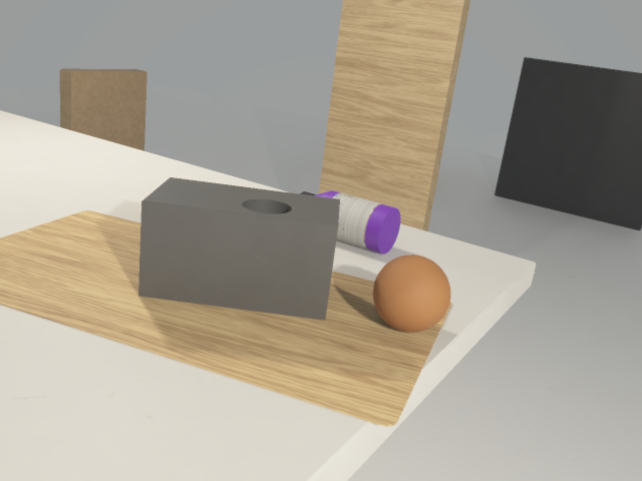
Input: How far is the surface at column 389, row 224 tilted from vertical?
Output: ~0°
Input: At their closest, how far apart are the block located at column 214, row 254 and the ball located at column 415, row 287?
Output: ~3.2 centimeters
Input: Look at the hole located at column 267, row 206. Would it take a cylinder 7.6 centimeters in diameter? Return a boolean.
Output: False
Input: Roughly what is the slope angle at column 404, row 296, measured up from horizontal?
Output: ~74°
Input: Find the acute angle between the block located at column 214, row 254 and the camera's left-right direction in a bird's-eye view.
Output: ~3°
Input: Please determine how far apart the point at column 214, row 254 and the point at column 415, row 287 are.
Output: ~14.6 centimeters
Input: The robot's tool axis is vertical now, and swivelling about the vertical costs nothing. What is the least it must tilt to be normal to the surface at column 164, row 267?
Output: ~90°
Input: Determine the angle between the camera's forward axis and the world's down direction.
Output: ~71°
